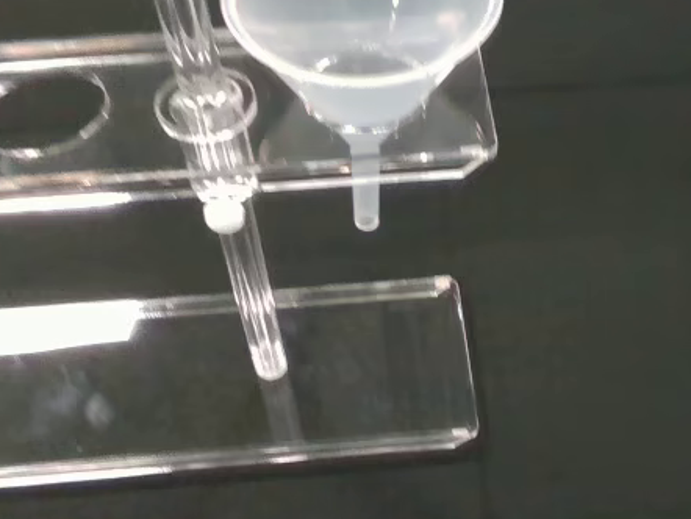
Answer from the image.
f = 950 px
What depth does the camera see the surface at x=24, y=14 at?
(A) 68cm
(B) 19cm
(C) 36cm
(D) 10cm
(A)

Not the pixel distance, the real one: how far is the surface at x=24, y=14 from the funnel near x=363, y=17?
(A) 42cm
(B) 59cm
(A)

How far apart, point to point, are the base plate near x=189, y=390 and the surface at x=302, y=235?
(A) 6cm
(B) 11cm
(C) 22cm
(B)

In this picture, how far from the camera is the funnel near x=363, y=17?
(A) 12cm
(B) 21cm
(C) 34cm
(C)

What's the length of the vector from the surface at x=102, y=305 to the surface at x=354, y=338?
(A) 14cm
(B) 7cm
(A)

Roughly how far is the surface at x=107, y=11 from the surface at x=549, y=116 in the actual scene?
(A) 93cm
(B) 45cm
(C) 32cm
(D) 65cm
(C)

